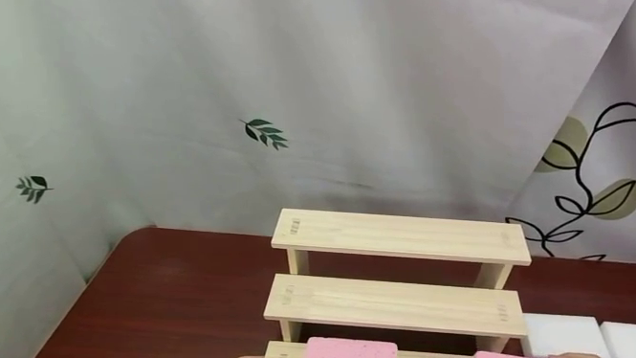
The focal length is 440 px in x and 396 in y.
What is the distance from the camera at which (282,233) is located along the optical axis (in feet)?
1.70

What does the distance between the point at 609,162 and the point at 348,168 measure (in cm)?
34.4

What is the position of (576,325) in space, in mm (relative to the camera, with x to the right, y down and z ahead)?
(349, 218, 545)

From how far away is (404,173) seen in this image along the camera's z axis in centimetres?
61.5

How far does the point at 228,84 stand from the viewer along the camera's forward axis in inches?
22.41

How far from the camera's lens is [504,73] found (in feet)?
1.55

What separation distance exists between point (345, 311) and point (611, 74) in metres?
0.42

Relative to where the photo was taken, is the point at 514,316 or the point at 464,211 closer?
the point at 514,316

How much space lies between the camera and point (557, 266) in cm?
66.8

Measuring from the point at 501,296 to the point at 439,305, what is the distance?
3.07 inches

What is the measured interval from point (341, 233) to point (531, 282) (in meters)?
0.33

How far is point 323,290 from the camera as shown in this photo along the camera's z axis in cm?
51.4

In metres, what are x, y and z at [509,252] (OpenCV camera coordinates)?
(0.220, 0.093, 0.483)

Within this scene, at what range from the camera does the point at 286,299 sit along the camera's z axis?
19.96 inches

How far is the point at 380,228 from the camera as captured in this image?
1.747ft

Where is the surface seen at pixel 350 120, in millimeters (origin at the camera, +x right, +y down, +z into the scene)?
(42, -81, 571)

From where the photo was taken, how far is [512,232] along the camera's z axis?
1.674ft

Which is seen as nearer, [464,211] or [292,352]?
[292,352]

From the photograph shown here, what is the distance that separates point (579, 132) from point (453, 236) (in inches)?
8.52

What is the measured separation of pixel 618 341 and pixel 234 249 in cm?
58.7
